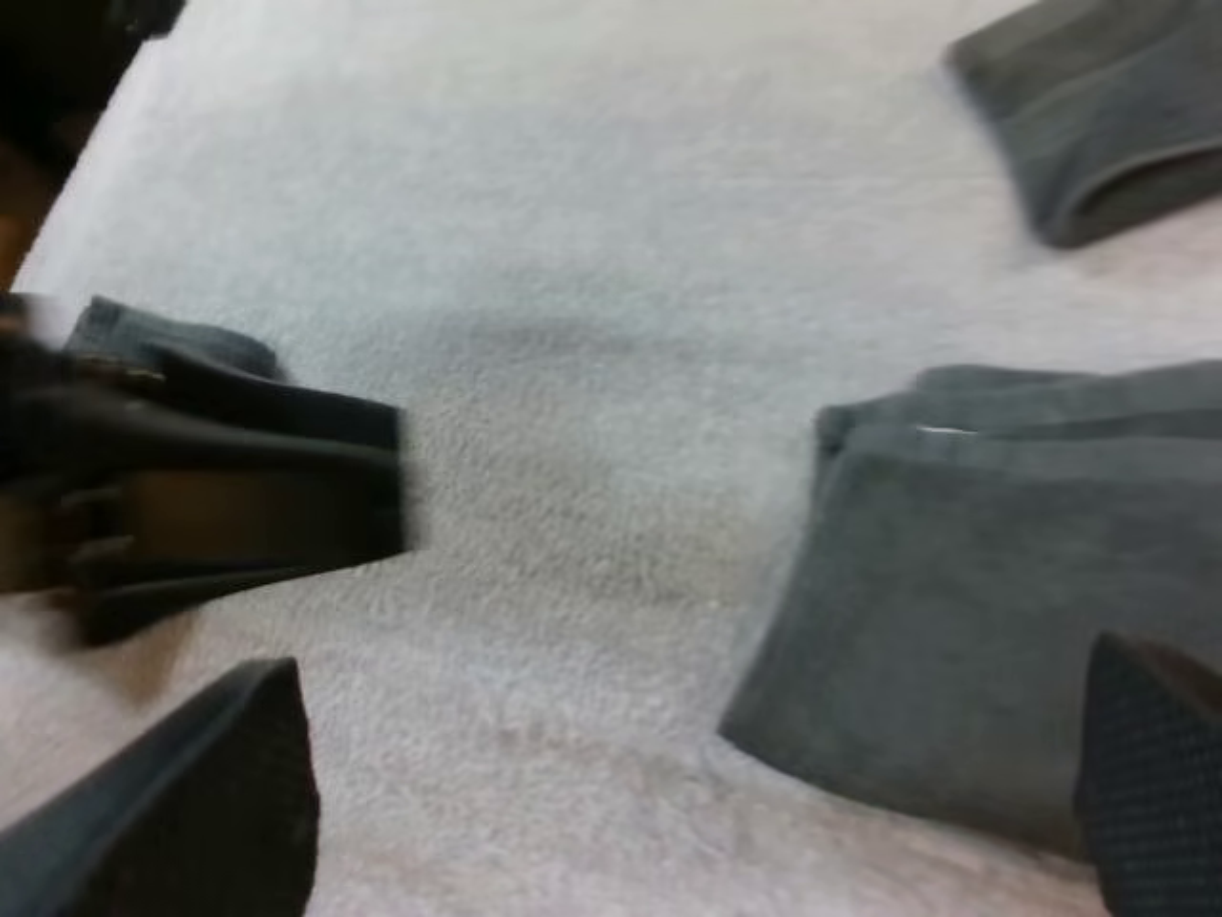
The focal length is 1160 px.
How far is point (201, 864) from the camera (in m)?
0.085
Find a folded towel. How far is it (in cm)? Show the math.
Location: (991, 575)
Edge pixels: (936, 820), (1058, 374)
Apparent size = √((1058 - 936)² + (820 - 374)²) = 462 px
Physical size ≈ 15.7 cm
Depth = focal length × physical size / apparent size = 1160 × 15.7 / 462 = 39.4 cm
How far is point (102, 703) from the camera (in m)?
0.533
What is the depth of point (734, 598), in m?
0.424
